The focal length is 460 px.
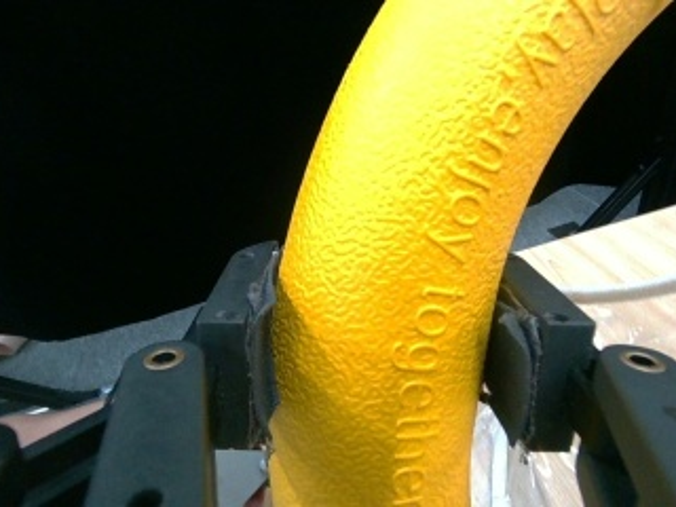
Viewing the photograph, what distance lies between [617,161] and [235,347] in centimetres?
162.5

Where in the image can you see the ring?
(417, 275)

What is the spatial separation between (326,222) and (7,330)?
1.35 meters

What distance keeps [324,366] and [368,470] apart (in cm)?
2.0

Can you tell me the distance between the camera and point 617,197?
1348 mm

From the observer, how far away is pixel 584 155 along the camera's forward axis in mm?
1377

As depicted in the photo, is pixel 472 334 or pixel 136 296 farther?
pixel 136 296

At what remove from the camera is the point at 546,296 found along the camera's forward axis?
0.08m

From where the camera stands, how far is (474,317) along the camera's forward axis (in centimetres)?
7.9

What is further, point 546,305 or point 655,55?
point 655,55

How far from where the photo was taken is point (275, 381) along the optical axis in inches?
3.28

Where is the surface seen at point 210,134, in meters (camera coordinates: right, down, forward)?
(-0.277, -0.259, 0.991)

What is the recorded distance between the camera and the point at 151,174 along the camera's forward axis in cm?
100.0

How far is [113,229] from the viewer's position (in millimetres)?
1048

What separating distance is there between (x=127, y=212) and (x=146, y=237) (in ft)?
0.26

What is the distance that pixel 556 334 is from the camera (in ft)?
0.24

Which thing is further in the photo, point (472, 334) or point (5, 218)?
point (5, 218)

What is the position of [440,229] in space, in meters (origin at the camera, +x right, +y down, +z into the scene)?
(0.016, -0.004, 0.073)
